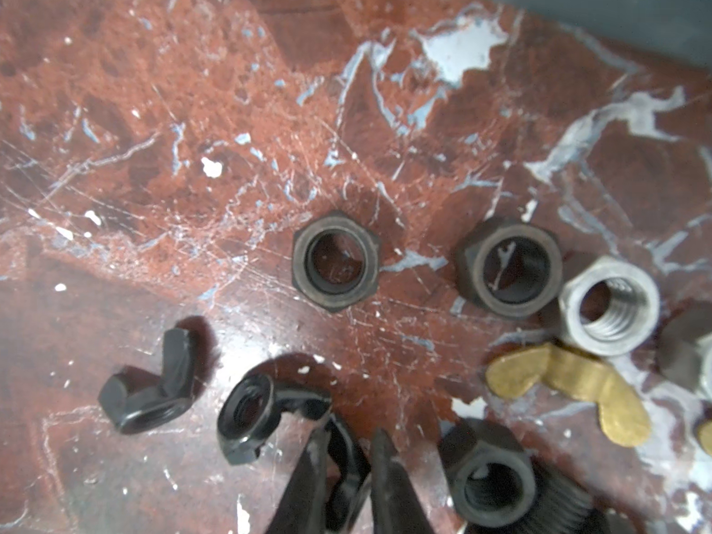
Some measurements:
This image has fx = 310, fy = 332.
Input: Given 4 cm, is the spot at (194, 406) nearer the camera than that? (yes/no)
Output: no
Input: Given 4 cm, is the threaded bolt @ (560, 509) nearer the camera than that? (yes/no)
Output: no
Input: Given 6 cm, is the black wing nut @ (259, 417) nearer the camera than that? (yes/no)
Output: no
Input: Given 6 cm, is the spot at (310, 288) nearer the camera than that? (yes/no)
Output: no
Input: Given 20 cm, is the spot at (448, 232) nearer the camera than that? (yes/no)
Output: yes
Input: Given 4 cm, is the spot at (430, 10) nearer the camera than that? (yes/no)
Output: no
